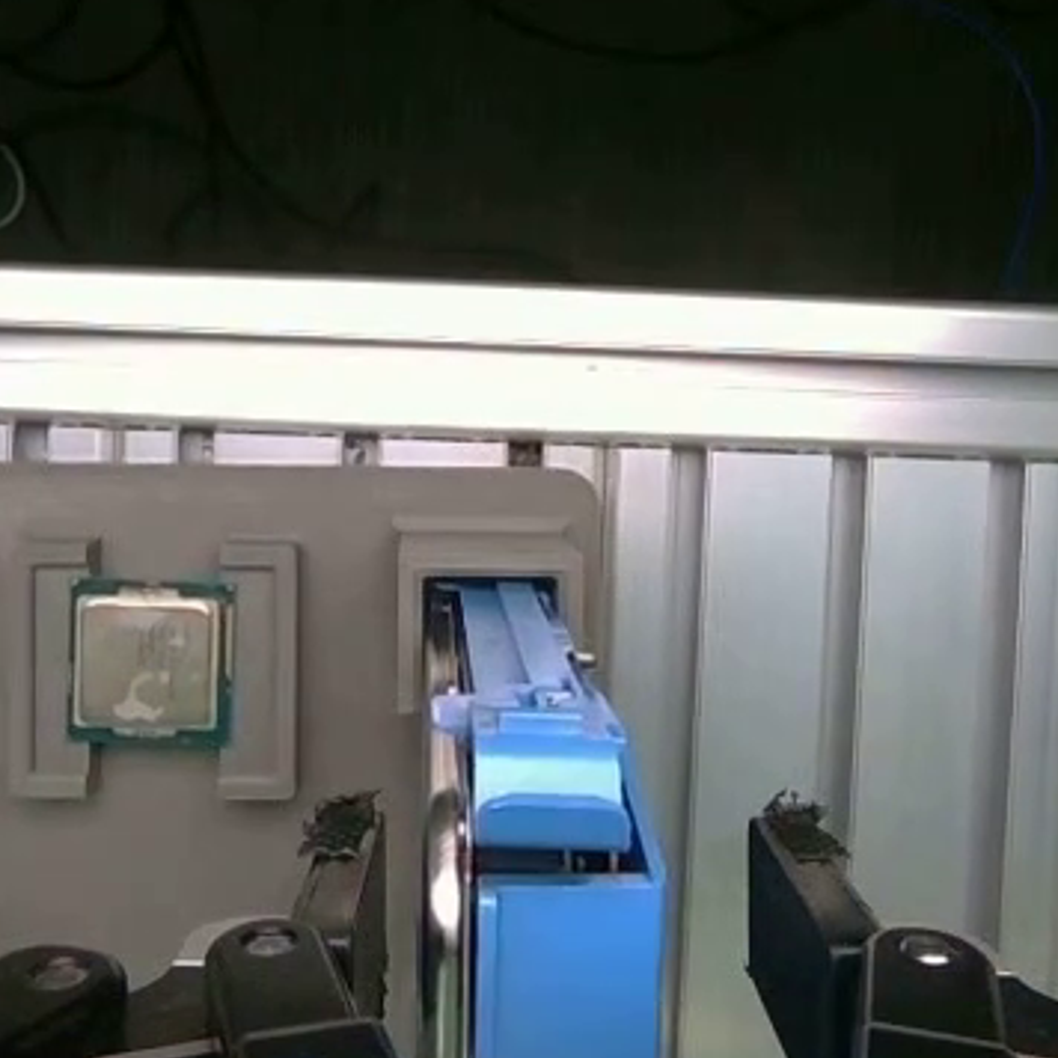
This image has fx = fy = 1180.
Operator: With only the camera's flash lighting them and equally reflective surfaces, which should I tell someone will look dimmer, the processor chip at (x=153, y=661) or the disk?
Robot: the processor chip
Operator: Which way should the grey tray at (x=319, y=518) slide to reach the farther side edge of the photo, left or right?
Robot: right
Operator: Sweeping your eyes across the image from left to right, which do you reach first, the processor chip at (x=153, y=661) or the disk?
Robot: the processor chip
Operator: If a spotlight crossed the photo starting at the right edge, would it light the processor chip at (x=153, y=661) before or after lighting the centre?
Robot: after
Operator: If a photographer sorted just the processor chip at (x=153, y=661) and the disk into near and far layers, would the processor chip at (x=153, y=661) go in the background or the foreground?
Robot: the background
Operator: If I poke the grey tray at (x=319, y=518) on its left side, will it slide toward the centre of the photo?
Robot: yes
